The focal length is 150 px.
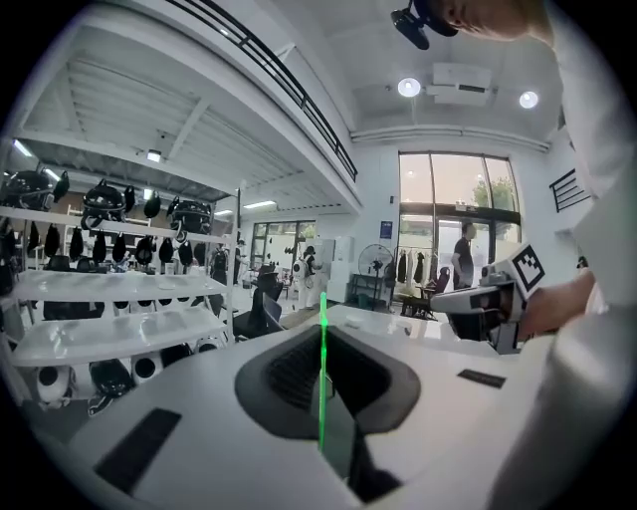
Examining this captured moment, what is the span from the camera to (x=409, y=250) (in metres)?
3.411

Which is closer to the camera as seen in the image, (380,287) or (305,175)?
(305,175)

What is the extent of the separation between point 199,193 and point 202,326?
1.202 metres

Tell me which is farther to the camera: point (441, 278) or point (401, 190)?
point (401, 190)

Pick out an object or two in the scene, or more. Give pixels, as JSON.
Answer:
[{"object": "thin green star stick", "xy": [321, 383]}]

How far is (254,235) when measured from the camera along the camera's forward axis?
18.254 ft

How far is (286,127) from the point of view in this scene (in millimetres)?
1375

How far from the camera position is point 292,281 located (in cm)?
425.8

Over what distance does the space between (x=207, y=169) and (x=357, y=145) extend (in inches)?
163.11

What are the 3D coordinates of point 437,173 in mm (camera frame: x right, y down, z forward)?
(3186, -2217, 3246)

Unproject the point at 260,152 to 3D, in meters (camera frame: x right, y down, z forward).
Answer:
(-0.960, -1.597, 2.014)

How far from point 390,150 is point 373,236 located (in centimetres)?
263.2

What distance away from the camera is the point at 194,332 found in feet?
2.976

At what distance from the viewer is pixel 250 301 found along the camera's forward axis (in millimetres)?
3624

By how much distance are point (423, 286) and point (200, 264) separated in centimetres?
394.1

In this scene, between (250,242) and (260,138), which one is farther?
(250,242)

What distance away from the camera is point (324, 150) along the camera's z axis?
6.432 feet

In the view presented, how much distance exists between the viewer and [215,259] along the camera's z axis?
249.2 cm
